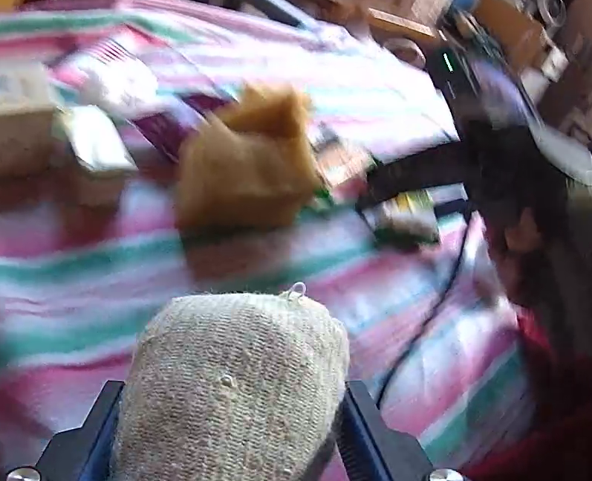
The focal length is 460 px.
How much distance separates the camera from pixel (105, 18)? approximately 15.5 in
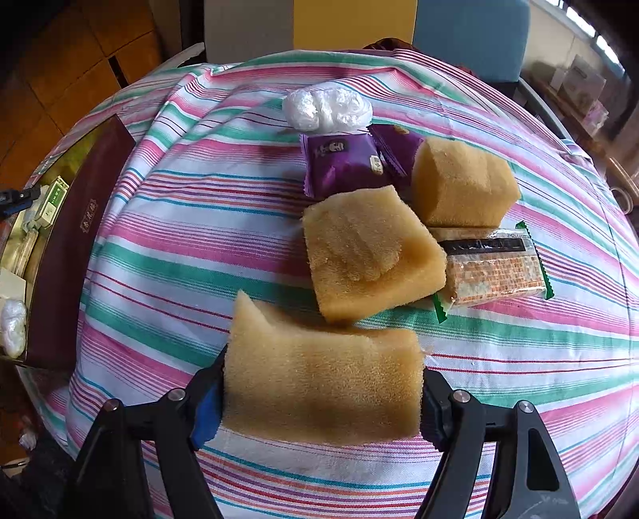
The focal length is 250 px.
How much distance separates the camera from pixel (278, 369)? approximately 3.2 in
